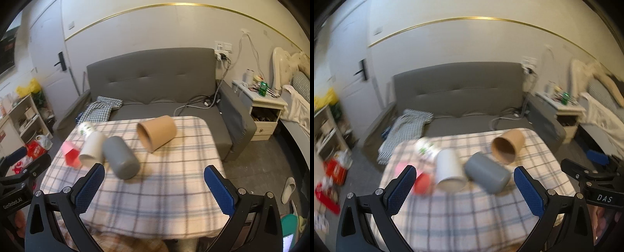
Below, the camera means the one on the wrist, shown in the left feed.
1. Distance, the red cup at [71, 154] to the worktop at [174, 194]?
Just about 32.0 centimetres.
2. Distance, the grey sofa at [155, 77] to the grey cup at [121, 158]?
Just about 79.9 centimetres.
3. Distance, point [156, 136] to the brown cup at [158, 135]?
Just about 0.7 centimetres.
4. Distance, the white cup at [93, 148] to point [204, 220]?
Just about 31.6 centimetres.
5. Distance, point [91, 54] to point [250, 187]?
Just about 179.3 centimetres.
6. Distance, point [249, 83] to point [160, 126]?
Just about 103.9 centimetres.
